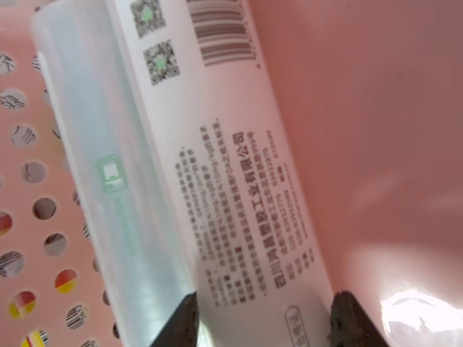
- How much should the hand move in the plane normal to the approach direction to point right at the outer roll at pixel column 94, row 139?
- Move 7 centimetres left and 4 centimetres up.
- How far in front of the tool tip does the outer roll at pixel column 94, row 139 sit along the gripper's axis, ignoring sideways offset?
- Close to 4 centimetres.
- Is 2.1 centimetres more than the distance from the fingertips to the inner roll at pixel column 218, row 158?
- no
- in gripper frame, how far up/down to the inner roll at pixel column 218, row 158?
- It's 5 centimetres up.
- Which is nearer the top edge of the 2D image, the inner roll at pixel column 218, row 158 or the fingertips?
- The inner roll at pixel column 218, row 158 is nearer the top of the 2D image than the fingertips.
